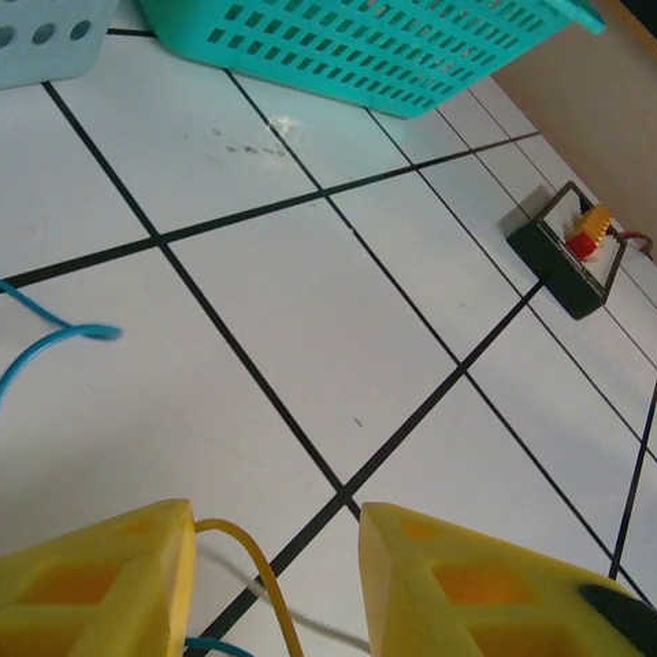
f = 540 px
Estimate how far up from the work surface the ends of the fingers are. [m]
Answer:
0.045 meters
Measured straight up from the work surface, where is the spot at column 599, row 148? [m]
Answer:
0.017 meters
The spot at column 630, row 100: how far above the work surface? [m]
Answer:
0.063 meters
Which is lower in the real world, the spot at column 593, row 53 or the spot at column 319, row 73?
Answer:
the spot at column 319, row 73
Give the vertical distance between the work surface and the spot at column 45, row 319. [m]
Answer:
0.000 meters
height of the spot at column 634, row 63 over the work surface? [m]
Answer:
0.084 meters
